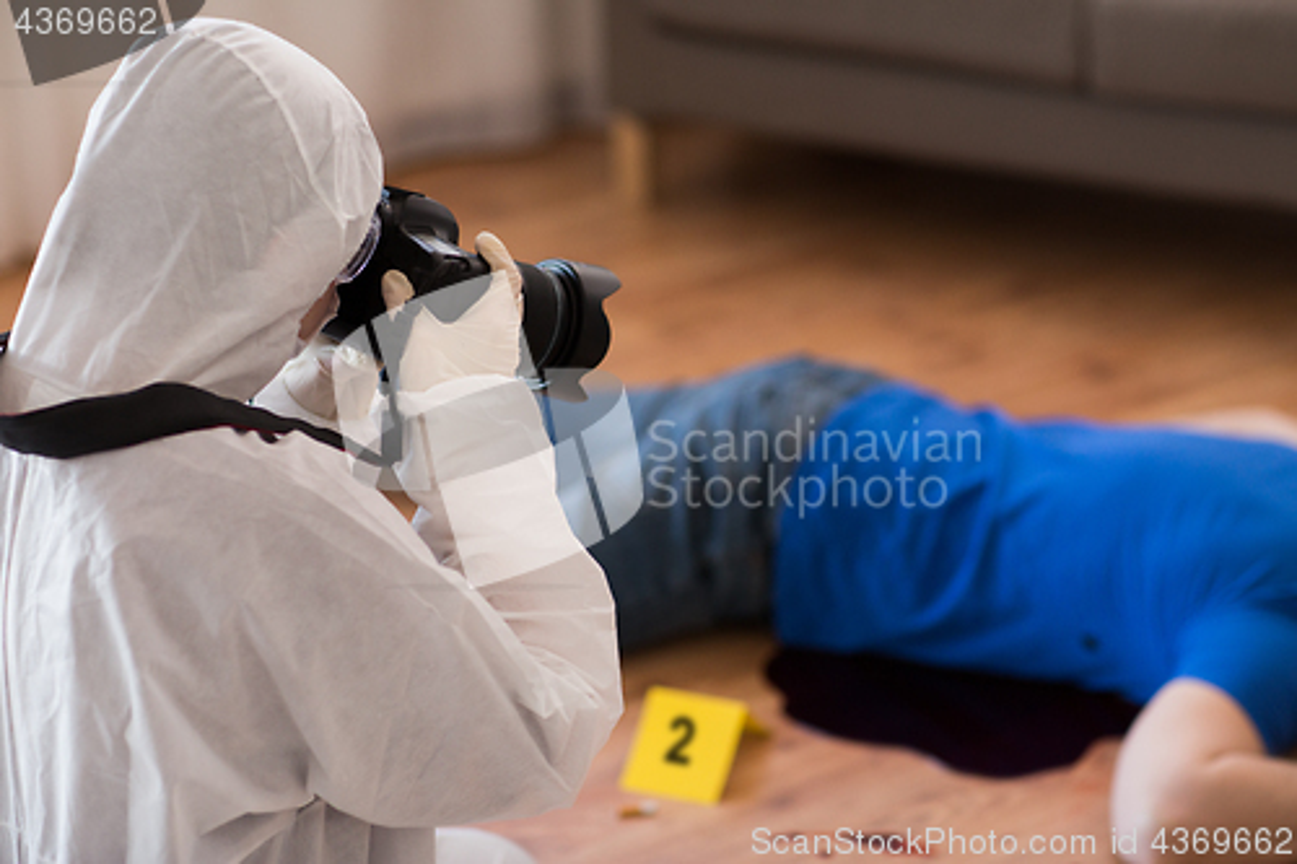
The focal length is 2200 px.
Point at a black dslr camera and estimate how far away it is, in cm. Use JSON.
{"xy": [444, 265], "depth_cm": 153.9}
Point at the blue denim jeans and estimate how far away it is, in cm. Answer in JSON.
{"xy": [714, 494], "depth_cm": 237.7}
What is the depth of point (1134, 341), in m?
3.266
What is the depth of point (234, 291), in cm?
145.2
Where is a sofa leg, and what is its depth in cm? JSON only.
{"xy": [634, 159], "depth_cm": 376.8}
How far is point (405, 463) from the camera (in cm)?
156.4
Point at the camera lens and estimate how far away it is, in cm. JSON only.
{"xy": [566, 312], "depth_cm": 162.1}
